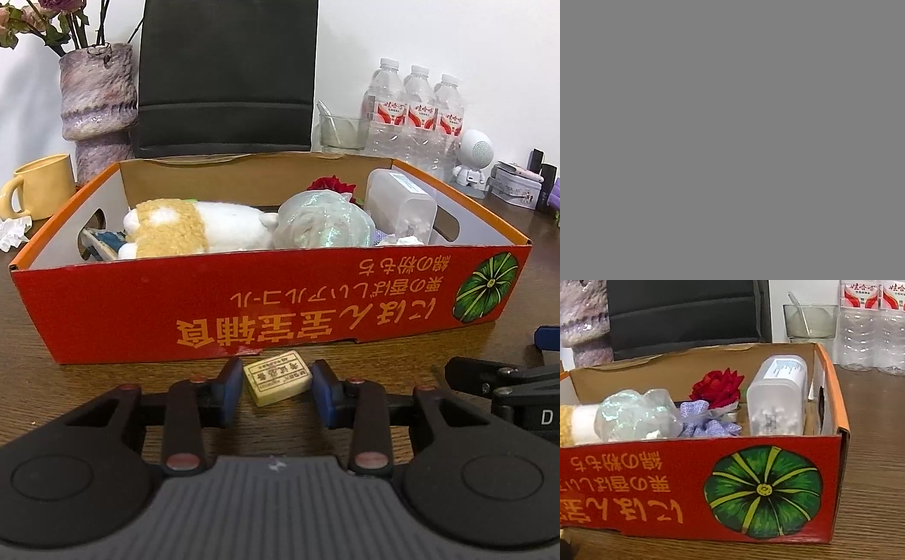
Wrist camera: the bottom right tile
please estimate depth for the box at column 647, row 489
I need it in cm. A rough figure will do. about 16 centimetres
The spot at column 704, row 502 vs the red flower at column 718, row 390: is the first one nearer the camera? yes
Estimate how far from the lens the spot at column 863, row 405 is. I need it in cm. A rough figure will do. about 35 centimetres
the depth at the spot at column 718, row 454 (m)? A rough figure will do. about 0.15 metres
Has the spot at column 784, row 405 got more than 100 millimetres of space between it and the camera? yes
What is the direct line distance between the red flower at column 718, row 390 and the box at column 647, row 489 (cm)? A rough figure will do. about 16 centimetres
